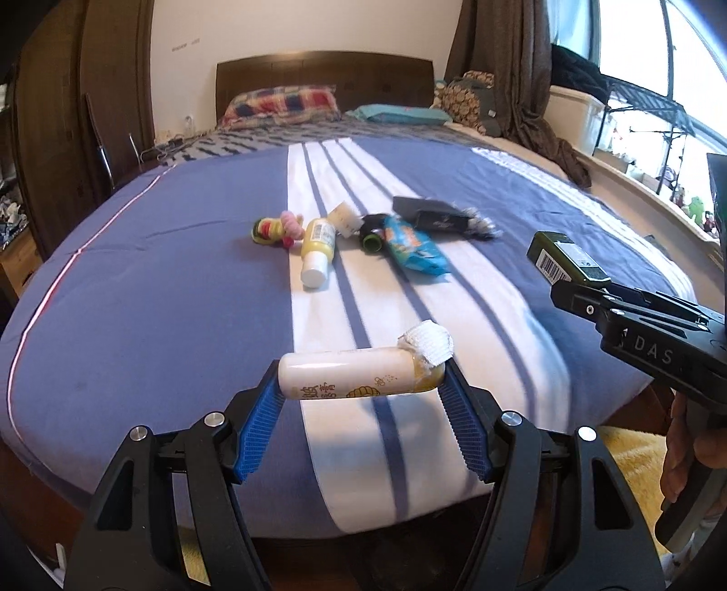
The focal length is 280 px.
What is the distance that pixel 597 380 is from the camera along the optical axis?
18.1 cm

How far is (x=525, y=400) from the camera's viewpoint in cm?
16.6

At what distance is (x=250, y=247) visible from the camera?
297 mm

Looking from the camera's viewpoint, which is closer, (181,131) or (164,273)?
(164,273)

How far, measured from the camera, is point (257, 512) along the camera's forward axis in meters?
0.129

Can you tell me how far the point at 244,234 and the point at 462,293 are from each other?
0.847 ft

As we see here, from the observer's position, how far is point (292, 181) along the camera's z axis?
482 mm

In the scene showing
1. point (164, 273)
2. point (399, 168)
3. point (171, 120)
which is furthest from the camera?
point (171, 120)

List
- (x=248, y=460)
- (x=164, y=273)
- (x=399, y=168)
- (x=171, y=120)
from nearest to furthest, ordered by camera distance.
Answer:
(x=248, y=460) → (x=164, y=273) → (x=399, y=168) → (x=171, y=120)

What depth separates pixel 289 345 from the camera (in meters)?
0.194

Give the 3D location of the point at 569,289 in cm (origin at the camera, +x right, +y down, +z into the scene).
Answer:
(12.5, -0.2, 13.8)

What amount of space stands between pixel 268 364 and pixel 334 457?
7.7 centimetres

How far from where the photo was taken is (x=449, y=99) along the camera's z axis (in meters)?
1.495

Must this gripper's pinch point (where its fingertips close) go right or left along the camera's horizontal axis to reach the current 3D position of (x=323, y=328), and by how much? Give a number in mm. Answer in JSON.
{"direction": "left", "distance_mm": 30}

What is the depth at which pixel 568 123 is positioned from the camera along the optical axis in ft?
3.105

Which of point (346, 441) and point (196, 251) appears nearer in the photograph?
point (346, 441)

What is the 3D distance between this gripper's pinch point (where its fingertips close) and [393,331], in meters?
0.078

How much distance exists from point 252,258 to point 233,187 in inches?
10.77

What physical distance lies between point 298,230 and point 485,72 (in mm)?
1956

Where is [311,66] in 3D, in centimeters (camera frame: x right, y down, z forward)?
(-34.5, -147.5, 135.5)

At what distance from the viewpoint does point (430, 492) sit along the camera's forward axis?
5.96 inches

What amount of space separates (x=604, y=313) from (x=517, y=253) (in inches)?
7.77

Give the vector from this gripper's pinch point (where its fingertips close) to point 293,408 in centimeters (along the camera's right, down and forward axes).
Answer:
(-4.4, 3.6, 2.8)

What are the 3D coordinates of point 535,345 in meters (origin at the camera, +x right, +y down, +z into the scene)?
(0.137, 0.043, 0.192)

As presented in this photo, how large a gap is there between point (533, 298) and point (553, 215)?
1.108 ft

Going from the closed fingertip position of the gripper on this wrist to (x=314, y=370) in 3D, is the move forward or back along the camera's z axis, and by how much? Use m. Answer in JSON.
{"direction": "back", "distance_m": 0.027}

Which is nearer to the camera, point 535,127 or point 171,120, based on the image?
point 535,127
